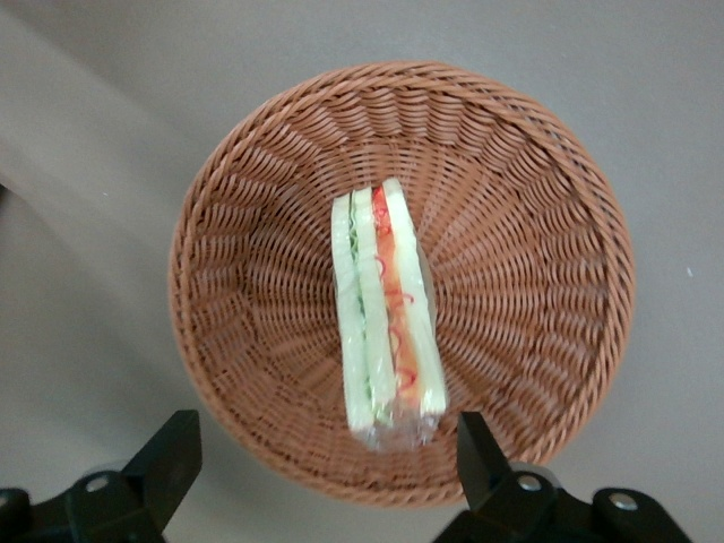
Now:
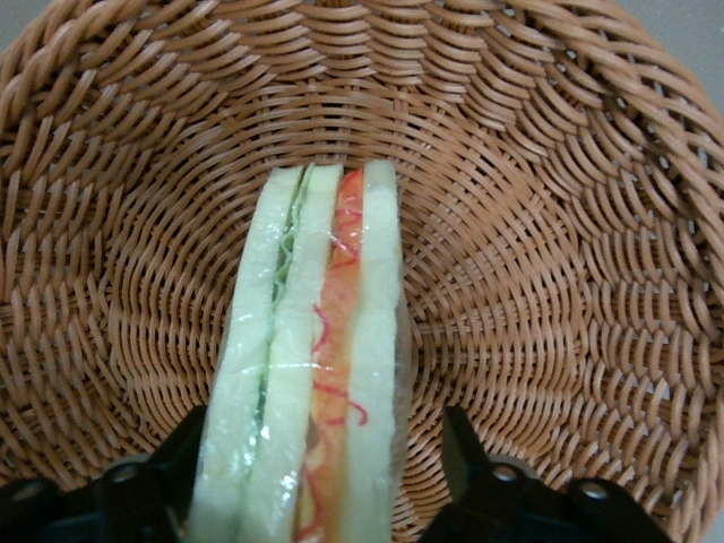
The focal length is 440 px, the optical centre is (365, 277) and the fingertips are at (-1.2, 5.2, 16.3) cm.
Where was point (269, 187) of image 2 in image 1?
[335, 208]
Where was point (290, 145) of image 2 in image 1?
[338, 184]
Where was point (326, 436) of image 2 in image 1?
[396, 311]
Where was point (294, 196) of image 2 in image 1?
[349, 209]
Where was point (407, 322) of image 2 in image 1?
[424, 258]
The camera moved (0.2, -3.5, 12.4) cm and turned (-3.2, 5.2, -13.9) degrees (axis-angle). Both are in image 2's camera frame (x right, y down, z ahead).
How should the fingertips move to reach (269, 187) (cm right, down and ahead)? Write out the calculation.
In image 1: (335, 208)
Lens distortion: small
Corrected for the turn = (335, 208) rotated by (3.2, -5.2, 13.9) degrees = (315, 172)
Disparity in x = 315 − 269 = 46 px
Pixels from centre = 315 − 365 = -50 px
Depth = (focal length × move right − pixels from centre × move ahead) / disparity = (440 × 0.2 − (-50) × 12.4) / 46 = (88 − (-620)) / 46 = 708 / 46 = 15.4 cm
Right of the camera = (x − centre x) × depth / focal length = (269 − 365) × 15.4 / 440 = -3.4 cm
Down from the camera = (y − centre y) × depth / focal length = (187 − 277) × 15.4 / 440 = -3.1 cm
Offset = (right, down, depth) − fingertips = (-3.4, -3.1, 15.4) − (-1.2, 5.2, 16.3) = (-2.2, -8.3, -0.9) cm
Between the fingers? no
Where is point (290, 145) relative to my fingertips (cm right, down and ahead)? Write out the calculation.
In image 1: (338, 184)
Lens distortion: small
Corrected for the turn = (338, 184) rotated by (3.2, -5.2, 13.9) degrees = (324, 149)
Disparity in x = 324 − 290 = 34 px
Pixels from centre = 324 − 365 = -41 px
Depth = (focal length × move right − pixels from centre × move ahead) / disparity = (440 × 0.2 − (-41) × 12.4) / 34 = (88 − (-508.4)) / 34 = 596.4 / 34 = 17.5 cm
Right of the camera = (x − centre x) × depth / focal length = (290 − 365) × 17.5 / 440 = -3.0 cm
Down from the camera = (y − centre y) × depth / focal length = (145 − 277) × 17.5 / 440 = -5.2 cm
Offset = (right, down, depth) − fingertips = (-3.0, -5.2, 17.5) − (-1.2, 5.2, 16.3) = (-1.8, -10.4, 1.2) cm
Between the fingers? no
